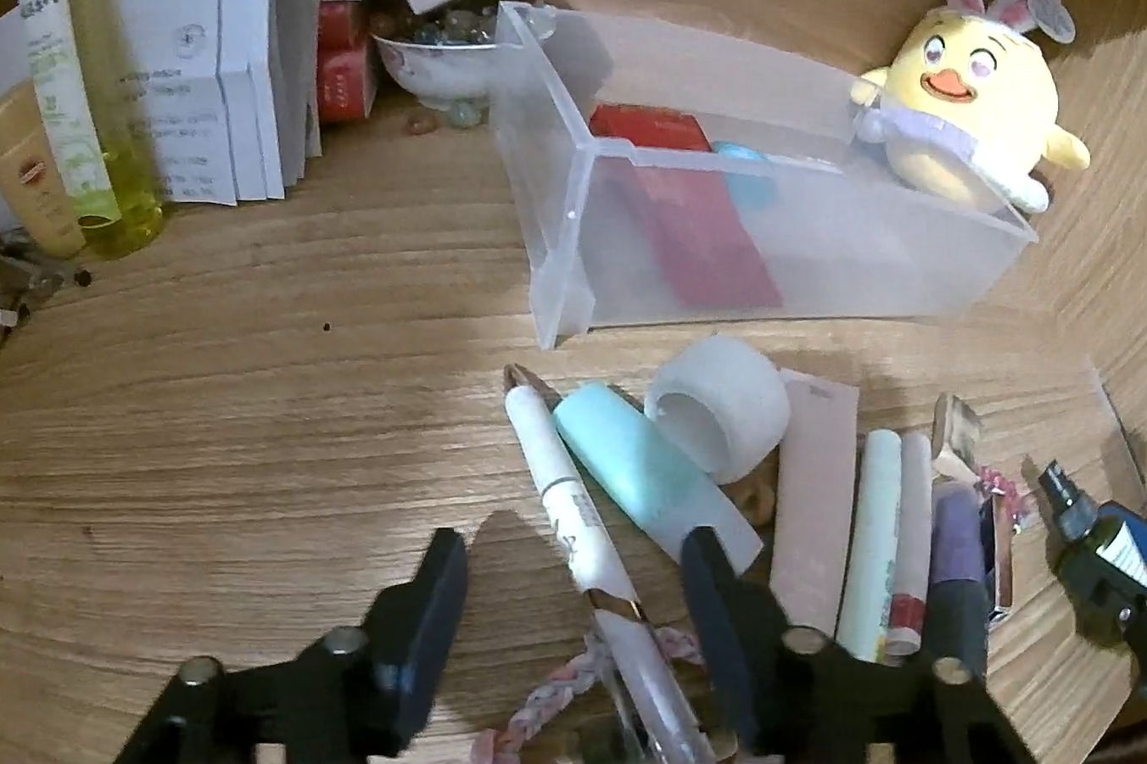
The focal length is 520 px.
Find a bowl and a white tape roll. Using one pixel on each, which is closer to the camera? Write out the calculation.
Bowl: pixel (441, 61), depth ≈ 21.8 cm
White tape roll: pixel (725, 413), depth ≈ 13.1 cm
Depths: 13.1 < 21.8
Closer to the camera: white tape roll
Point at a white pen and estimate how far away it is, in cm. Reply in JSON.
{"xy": [568, 515], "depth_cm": 12.1}
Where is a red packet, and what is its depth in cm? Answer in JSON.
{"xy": [704, 243], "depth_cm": 15.5}
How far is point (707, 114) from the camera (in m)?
0.269
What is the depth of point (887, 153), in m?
0.280
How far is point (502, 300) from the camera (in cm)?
18.7
